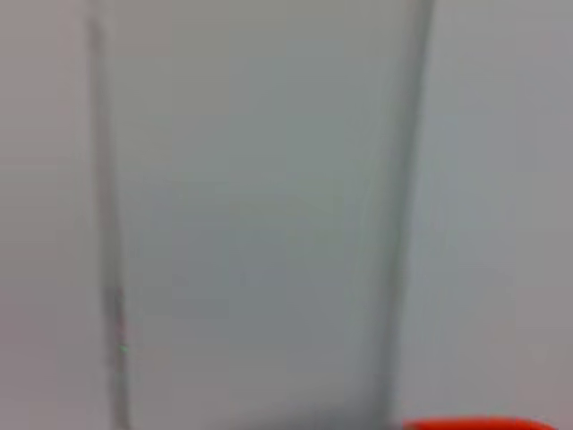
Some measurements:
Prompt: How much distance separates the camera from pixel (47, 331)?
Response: 462 mm.

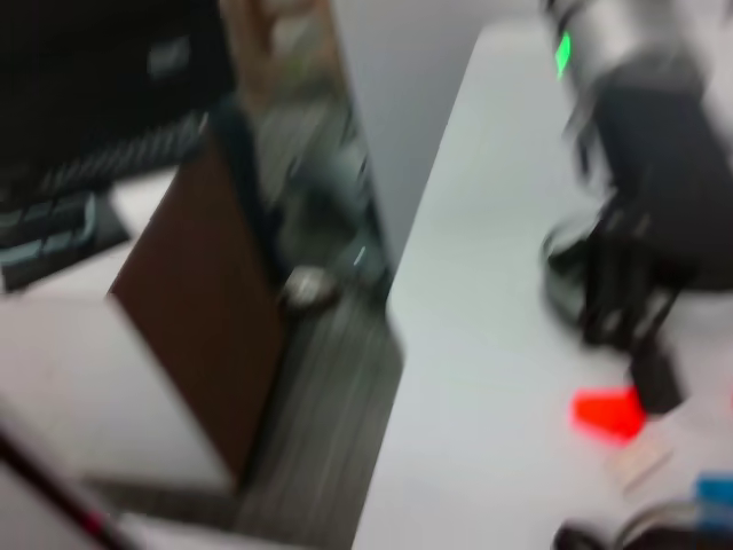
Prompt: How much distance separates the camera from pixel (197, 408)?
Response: 1030 mm.

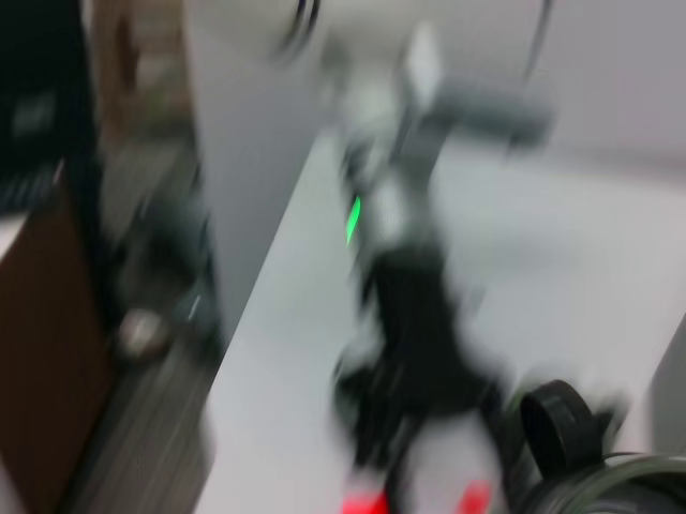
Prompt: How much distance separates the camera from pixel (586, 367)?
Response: 584 mm.

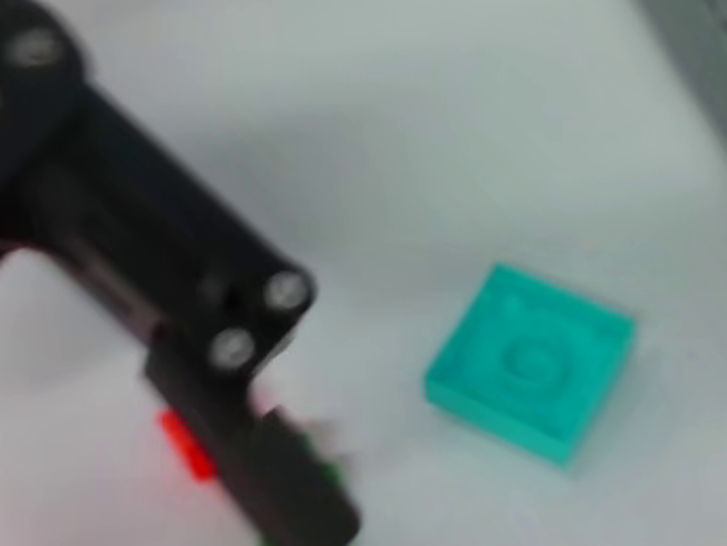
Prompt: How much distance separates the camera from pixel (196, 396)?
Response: 170 mm.

